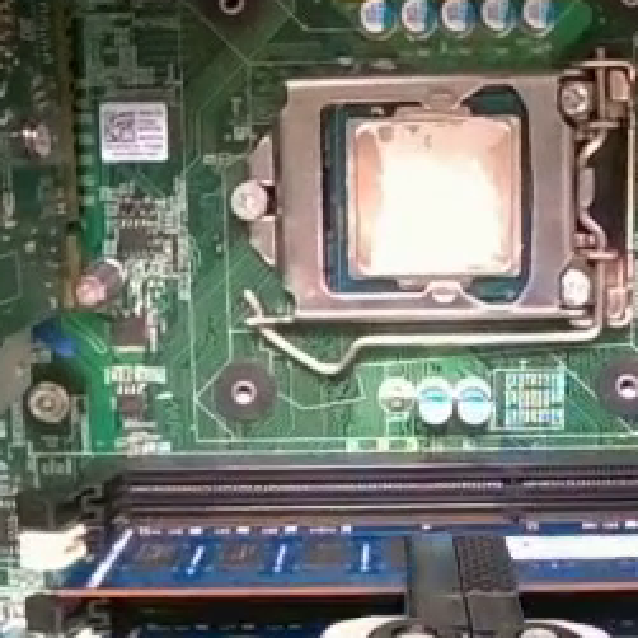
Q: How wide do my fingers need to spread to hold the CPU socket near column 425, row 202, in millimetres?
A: 46 mm
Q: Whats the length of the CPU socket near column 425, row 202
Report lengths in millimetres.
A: 75 mm
